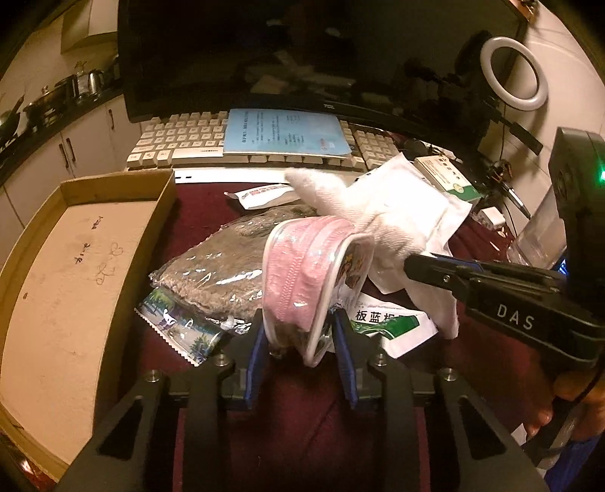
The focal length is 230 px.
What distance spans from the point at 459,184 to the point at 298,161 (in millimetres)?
242

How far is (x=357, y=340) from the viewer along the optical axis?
0.088 meters

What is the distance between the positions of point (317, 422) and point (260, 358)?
7.8 cm

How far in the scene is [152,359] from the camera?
12.8cm

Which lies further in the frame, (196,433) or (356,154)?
(356,154)

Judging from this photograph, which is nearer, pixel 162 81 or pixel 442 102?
pixel 162 81

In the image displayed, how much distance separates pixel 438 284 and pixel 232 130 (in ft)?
1.010

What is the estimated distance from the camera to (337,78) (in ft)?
0.968

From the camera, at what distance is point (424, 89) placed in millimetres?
296

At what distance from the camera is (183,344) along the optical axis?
133 mm

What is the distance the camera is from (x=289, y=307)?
0.330ft

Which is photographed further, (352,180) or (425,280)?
(352,180)

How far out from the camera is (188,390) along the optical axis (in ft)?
0.210

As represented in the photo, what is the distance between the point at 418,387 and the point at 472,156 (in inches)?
19.61

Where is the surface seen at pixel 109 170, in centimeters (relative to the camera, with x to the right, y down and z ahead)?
(-111.5, -48.9, 94.3)

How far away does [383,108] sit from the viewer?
0.344 meters

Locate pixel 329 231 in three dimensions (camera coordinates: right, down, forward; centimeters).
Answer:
(1.3, -1.0, 10.3)

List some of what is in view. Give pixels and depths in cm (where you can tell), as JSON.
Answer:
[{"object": "shallow cardboard tray", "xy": [76, 280]}, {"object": "pink zip pouch", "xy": [303, 273], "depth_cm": 9.7}, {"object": "bagged grey cloth", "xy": [219, 265], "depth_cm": 14.5}]
